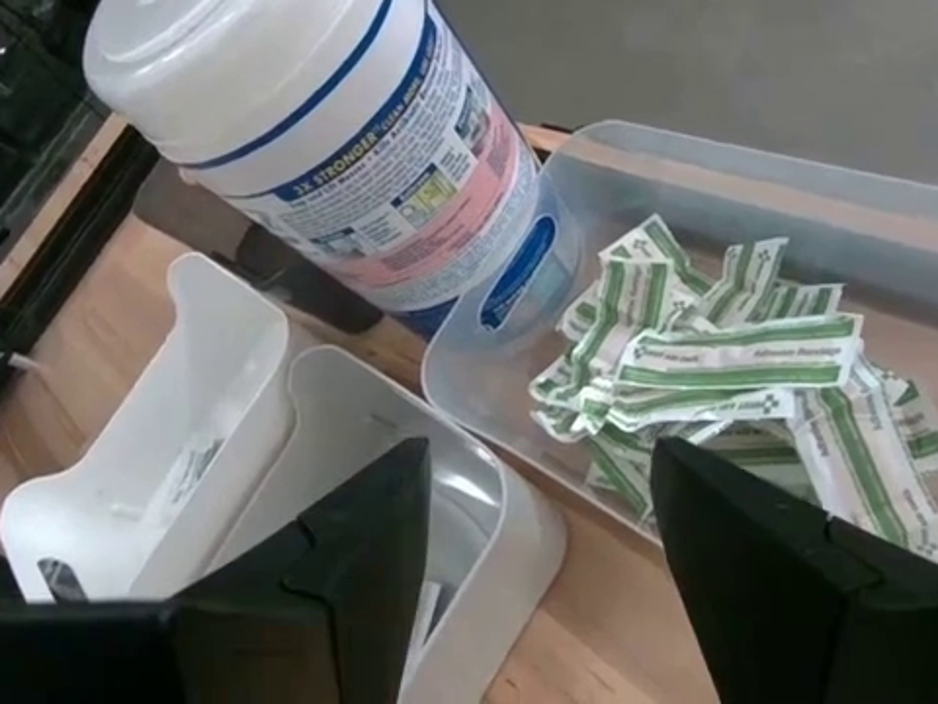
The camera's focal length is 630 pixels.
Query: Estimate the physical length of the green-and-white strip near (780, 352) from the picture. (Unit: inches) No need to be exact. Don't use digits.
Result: three inches
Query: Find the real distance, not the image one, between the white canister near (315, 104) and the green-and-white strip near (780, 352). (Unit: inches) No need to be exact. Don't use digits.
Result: seven inches
